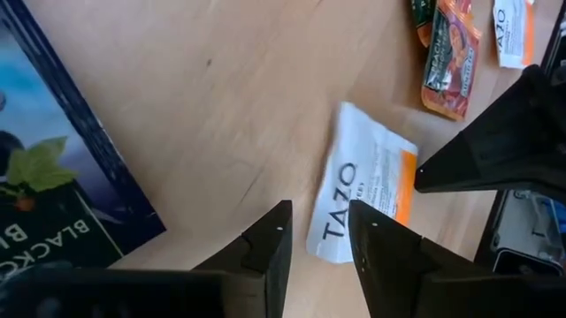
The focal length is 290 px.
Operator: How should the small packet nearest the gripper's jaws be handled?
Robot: It should be gripped gently by its edges so that the thin wrapper is not crushed or torn.
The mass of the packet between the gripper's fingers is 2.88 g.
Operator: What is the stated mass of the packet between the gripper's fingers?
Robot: The stated mass of the packet is 2.88 g.
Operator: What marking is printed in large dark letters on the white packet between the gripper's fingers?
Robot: The word TAZO
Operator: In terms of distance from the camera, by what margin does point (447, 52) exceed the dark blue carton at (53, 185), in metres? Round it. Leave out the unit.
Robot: 0.10
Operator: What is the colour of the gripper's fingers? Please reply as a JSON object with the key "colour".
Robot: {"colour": "black"}
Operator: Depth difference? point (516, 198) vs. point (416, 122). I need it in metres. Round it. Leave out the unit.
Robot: 0.13
